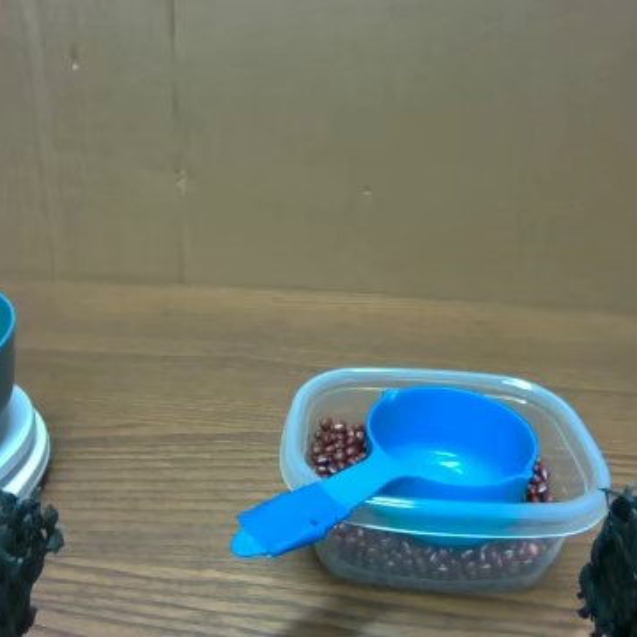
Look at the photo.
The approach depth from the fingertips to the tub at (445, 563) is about 5.0 inches.
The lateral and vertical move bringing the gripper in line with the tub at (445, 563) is 2.2 inches to the right and 5.9 inches down.
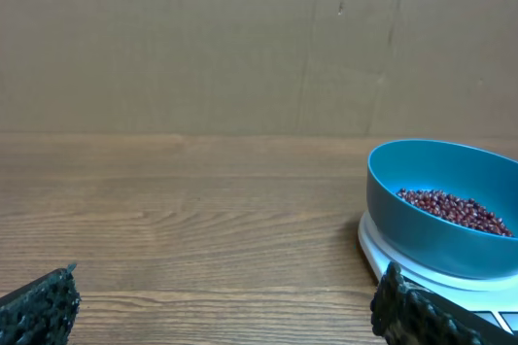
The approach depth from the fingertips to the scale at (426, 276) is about 5.4 inches.
